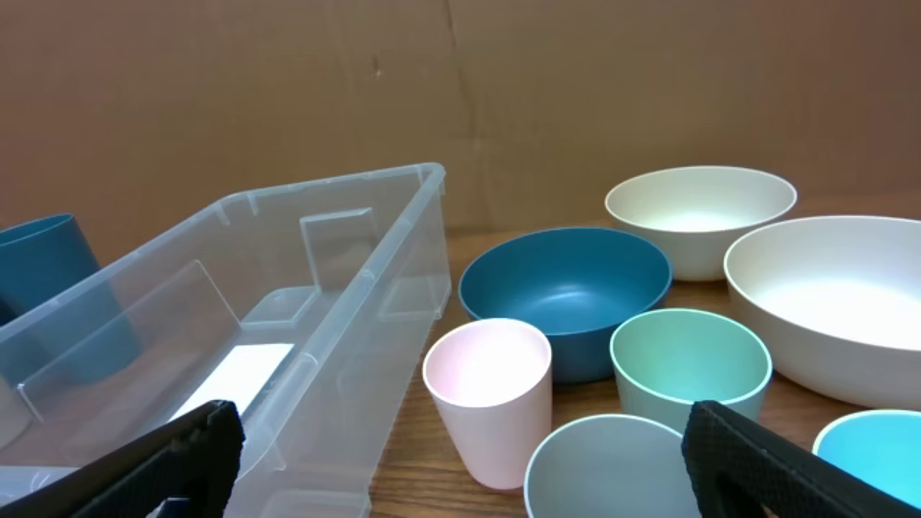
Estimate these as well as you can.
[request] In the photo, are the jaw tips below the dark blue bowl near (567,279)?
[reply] yes
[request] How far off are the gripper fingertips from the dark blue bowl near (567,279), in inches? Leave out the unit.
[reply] 14.8
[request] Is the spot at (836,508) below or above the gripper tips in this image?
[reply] below
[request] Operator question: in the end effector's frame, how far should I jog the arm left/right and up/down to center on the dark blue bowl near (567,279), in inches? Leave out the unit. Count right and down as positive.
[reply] +4.2, +5.4
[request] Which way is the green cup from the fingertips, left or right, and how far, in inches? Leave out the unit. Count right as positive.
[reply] +5.4
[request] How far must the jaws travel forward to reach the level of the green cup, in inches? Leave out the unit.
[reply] 6.2
